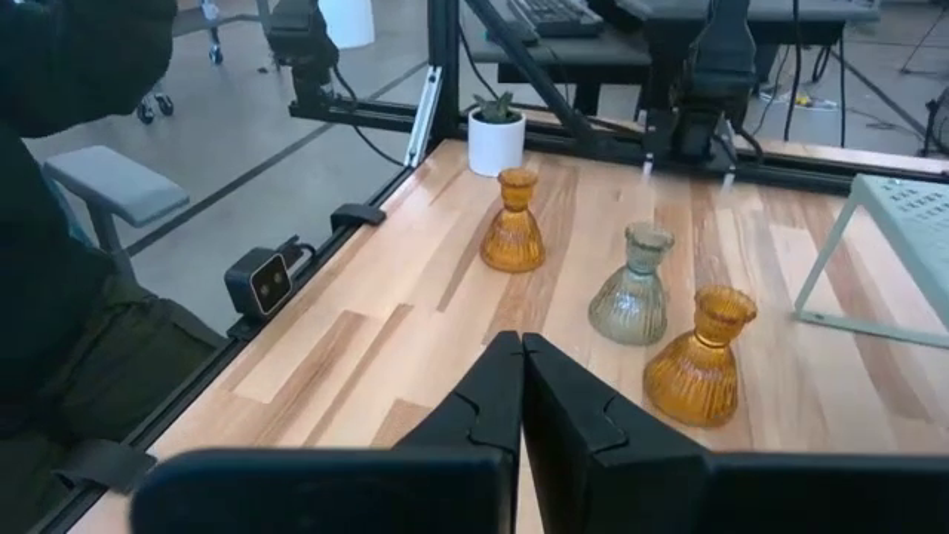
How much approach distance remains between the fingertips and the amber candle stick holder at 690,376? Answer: 19.6 centimeters
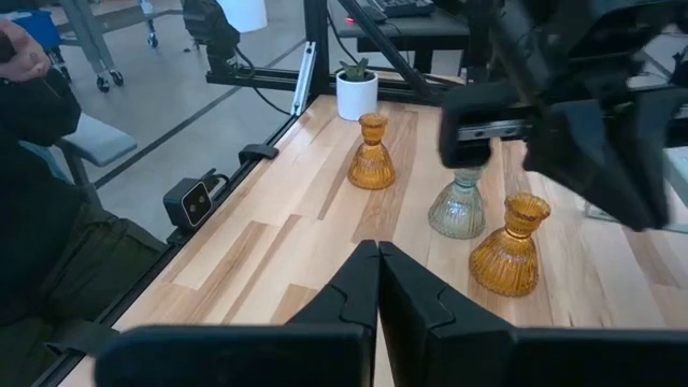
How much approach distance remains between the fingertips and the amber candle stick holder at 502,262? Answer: 19.8 centimeters
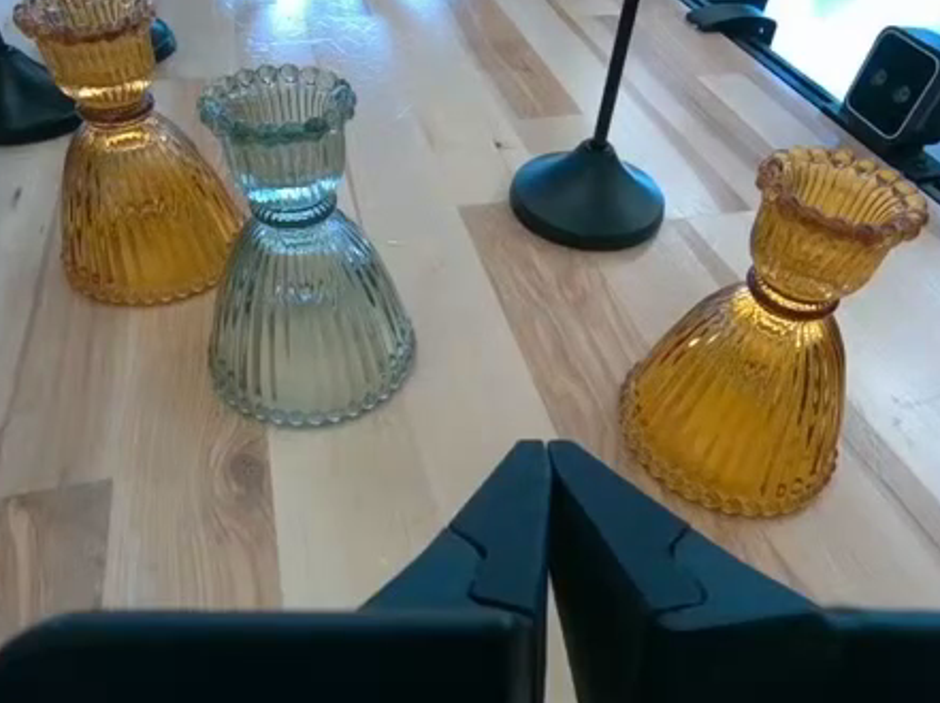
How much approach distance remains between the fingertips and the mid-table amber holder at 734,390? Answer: 9.0 centimeters
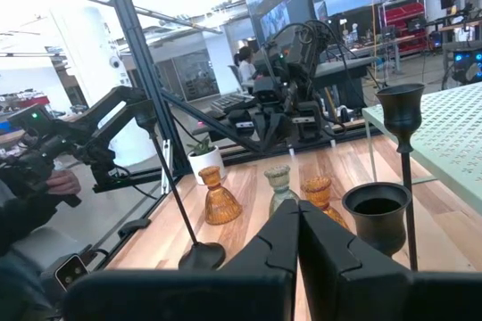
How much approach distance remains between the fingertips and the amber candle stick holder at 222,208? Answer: 34.3 centimeters
